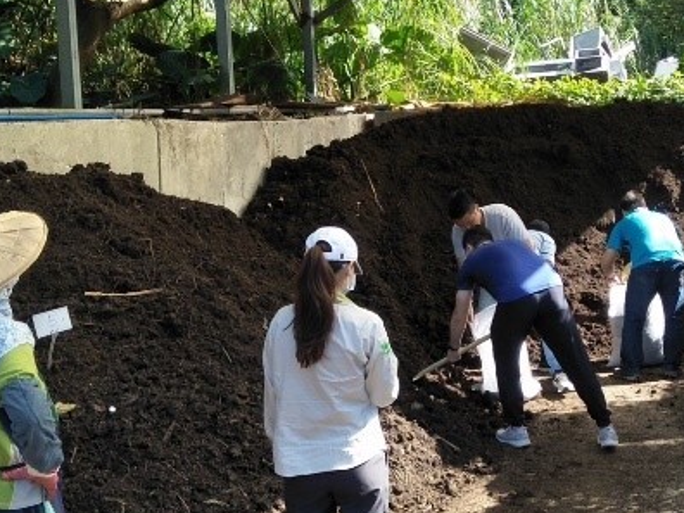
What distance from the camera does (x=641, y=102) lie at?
17489mm

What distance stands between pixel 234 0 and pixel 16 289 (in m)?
12.4

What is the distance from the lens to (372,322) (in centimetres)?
453

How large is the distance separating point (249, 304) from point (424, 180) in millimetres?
5105

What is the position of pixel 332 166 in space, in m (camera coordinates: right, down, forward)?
(-0.08, -0.80, 11.02)

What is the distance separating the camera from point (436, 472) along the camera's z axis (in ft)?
23.3

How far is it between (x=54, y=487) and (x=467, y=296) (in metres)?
4.28

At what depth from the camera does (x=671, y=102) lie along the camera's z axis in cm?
1832

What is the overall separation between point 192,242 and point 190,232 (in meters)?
0.20

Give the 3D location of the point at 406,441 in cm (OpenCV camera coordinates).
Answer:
(37, 106, 712)

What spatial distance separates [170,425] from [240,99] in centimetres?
800

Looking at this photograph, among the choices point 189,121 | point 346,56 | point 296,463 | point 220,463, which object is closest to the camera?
point 296,463

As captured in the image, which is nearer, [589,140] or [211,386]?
[211,386]

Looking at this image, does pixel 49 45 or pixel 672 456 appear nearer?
pixel 672 456

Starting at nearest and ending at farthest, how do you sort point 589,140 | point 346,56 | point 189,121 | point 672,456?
point 672,456, point 189,121, point 589,140, point 346,56

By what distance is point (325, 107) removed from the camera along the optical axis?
13852mm

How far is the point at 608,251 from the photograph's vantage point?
31.9 feet

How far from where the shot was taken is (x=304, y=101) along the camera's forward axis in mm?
15539

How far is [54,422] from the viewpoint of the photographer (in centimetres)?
377

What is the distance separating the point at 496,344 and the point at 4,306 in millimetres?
4313

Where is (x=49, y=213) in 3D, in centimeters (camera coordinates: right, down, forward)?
(-164, -24, 709)

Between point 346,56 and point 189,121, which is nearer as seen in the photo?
point 189,121

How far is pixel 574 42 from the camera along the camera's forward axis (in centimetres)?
2885
